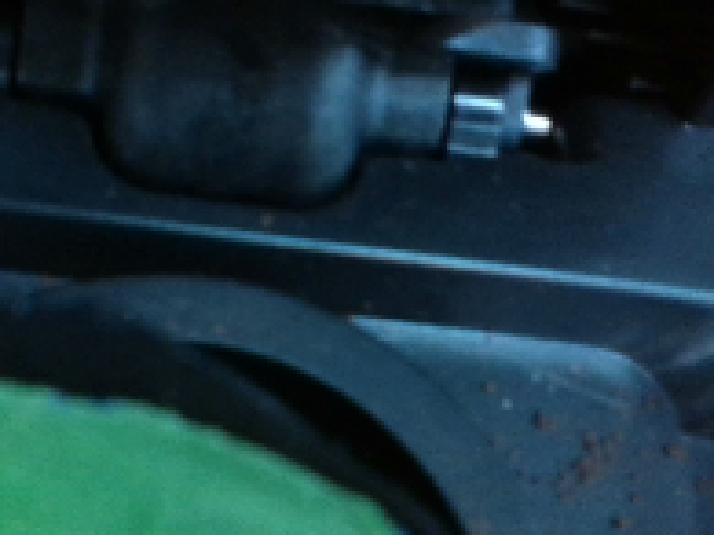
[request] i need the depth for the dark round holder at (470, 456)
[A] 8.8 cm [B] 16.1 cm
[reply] A
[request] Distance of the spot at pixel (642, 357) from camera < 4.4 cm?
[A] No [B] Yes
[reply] A
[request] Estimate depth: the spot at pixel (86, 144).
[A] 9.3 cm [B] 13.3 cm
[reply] A
